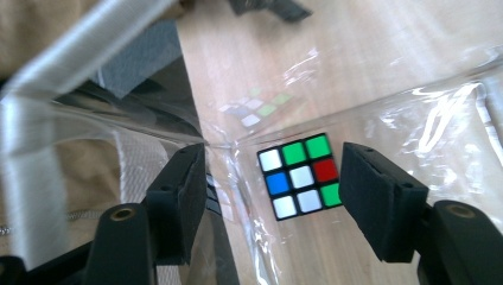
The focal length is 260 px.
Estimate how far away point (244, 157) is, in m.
0.263
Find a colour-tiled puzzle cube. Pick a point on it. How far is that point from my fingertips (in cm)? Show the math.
Where the fingertips would meet: at (271, 157), depth ~ 11.2 cm
Colour-tiled puzzle cube: at (298, 163), depth ~ 19.6 cm
Forward = object depth - fingertip depth = 19.6 - 11.2 = 8.4 cm
Right of the fingertips ~ 2.7 cm
Down from the fingertips ~ 0.9 cm
Total distance = sqrt(forward**2 + right**2 + down**2) = sqrt(8.4**2 + 2.7**2 + 0.9**2) = 8.9 cm
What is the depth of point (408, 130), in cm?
23.3
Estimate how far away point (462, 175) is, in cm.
22.3
